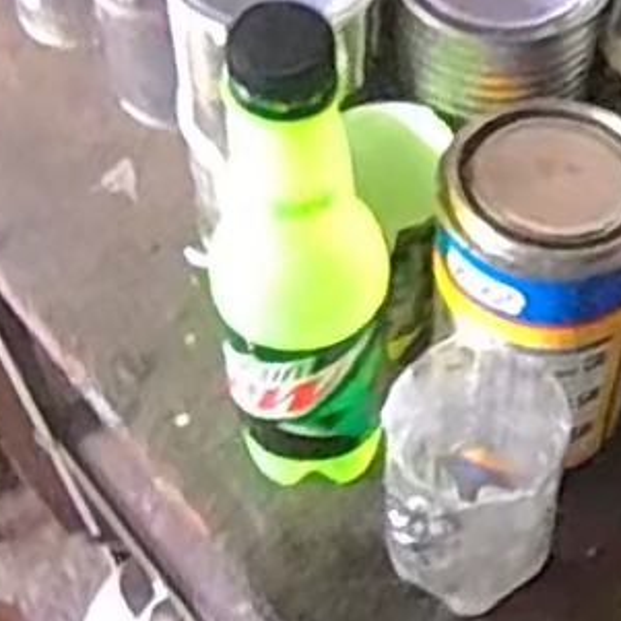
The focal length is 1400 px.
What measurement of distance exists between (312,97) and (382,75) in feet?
0.477

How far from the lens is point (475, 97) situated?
19.22 inches

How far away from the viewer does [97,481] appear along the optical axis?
120.9 centimetres

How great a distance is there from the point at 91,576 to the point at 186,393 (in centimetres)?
104.3

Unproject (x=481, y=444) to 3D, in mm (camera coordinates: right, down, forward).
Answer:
(60, 47, 491)

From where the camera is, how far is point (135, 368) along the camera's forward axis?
557 millimetres

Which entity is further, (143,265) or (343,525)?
(143,265)

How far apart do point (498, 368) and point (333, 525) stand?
0.312 ft

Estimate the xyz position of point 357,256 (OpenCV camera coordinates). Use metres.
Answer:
(0.015, -0.017, 0.438)

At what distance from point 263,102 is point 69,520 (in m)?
1.232

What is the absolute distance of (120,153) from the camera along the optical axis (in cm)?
62.8

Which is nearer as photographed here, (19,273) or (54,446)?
(19,273)

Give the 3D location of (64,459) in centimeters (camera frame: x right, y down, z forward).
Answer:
(-21.1, 12.8, 123.3)

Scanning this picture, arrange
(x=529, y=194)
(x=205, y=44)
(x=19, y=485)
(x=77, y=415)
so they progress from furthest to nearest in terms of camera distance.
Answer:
1. (x=19, y=485)
2. (x=77, y=415)
3. (x=205, y=44)
4. (x=529, y=194)

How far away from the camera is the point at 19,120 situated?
63.3 cm

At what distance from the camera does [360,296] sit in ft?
1.458

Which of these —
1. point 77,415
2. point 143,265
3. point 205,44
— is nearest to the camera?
point 205,44

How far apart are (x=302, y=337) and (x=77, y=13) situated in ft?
0.847

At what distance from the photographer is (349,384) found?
46.8 cm

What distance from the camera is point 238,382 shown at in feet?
1.567

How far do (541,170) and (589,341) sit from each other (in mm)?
57

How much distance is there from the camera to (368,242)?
17.23 inches

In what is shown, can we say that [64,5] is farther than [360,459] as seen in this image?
Yes
